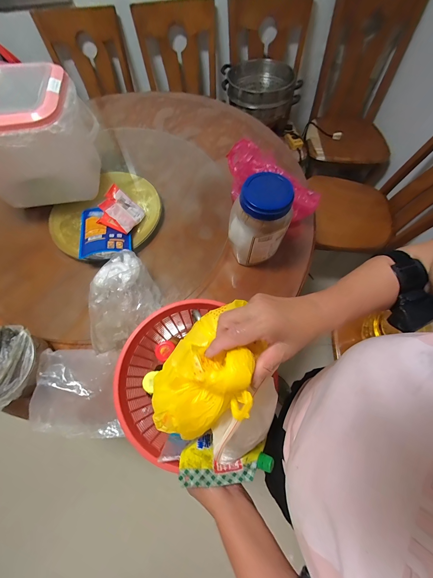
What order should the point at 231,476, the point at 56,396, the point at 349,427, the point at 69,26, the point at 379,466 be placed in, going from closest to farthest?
the point at 379,466 → the point at 349,427 → the point at 231,476 → the point at 56,396 → the point at 69,26

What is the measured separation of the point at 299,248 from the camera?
675mm

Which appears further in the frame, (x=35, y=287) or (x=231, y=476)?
(x=35, y=287)

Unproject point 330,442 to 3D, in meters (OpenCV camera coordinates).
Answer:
(0.112, 0.152, 0.232)

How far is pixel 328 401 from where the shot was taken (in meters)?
0.265

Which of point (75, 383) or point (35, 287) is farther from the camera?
point (35, 287)

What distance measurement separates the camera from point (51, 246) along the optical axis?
2.120ft

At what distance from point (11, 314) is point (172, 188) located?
0.571 metres

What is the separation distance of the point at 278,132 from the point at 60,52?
3.688ft

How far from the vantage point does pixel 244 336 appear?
25.3 centimetres

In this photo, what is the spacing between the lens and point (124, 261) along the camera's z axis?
57.5cm

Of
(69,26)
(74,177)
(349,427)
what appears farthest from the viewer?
(69,26)

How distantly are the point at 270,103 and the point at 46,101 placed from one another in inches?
38.47

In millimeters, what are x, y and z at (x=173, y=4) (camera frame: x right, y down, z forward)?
(-179, -1170, 966)

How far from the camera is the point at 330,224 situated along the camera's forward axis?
1.037 metres

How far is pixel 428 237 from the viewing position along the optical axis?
0.964m

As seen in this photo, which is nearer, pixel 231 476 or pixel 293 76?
pixel 231 476

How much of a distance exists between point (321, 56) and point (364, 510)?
1773 millimetres

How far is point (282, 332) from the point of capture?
0.840 feet

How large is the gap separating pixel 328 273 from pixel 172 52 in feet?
4.594

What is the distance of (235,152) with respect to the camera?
2.140ft

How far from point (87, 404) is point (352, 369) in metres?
0.522

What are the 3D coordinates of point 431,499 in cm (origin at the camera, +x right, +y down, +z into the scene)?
(14.1, 13.8, 15.4)
